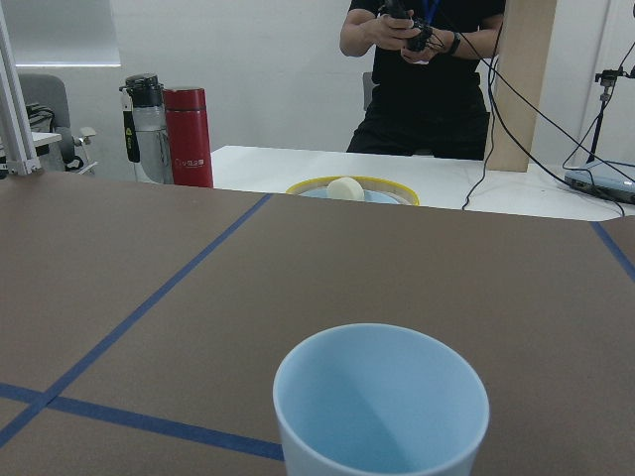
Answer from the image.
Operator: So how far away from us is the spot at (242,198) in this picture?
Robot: Somewhere near 61.2 cm.
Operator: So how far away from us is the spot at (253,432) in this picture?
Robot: Somewhere near 25.8 cm.
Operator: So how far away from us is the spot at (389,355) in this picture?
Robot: Somewhere near 20.2 cm.
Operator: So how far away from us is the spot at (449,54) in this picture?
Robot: Somewhere near 131.2 cm.
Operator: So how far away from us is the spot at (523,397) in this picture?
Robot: Somewhere near 28.1 cm.
